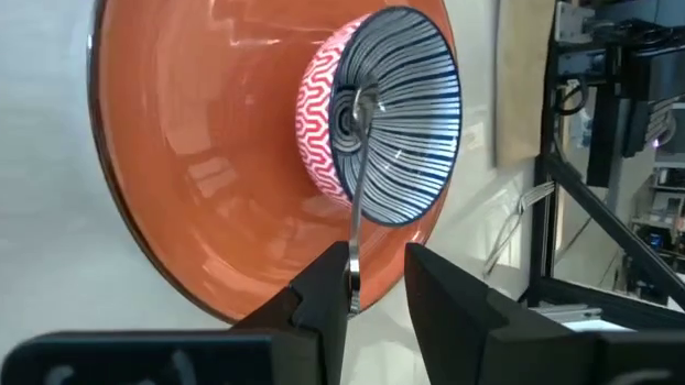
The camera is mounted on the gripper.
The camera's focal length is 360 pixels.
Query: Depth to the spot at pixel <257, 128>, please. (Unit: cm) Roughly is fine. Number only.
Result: 20
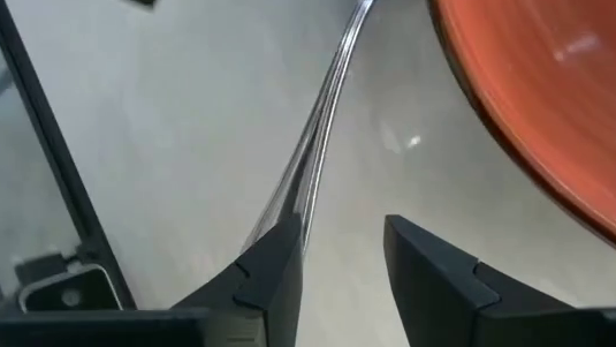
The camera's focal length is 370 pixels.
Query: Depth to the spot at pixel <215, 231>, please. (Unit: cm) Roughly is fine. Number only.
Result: 20
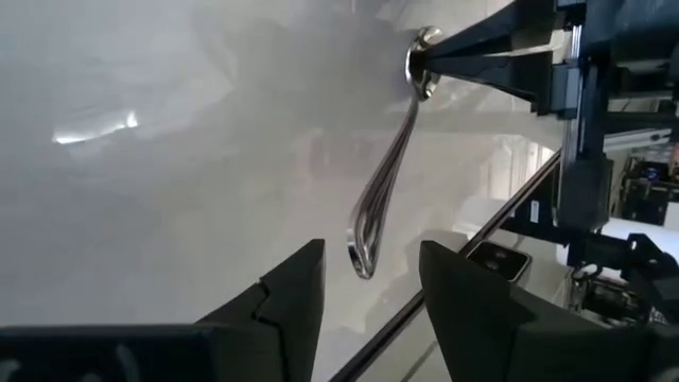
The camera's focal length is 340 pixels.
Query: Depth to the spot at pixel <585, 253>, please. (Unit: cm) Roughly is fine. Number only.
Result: 62
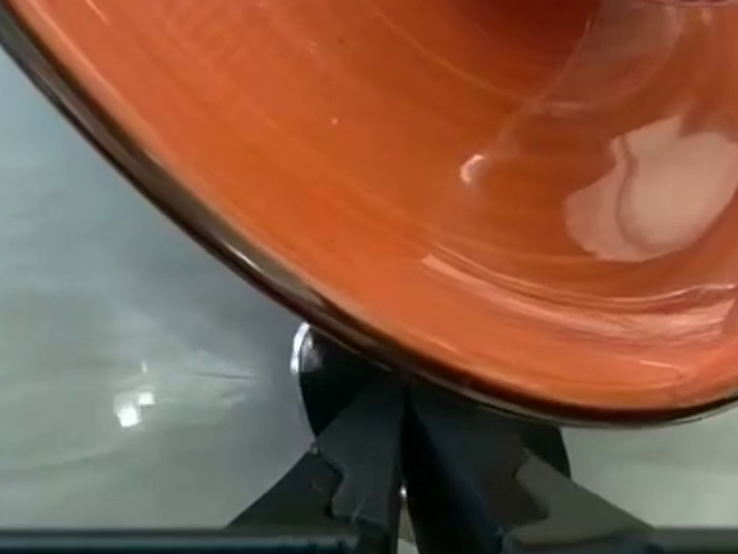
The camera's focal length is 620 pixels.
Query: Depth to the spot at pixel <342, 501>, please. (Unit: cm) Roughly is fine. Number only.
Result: 6
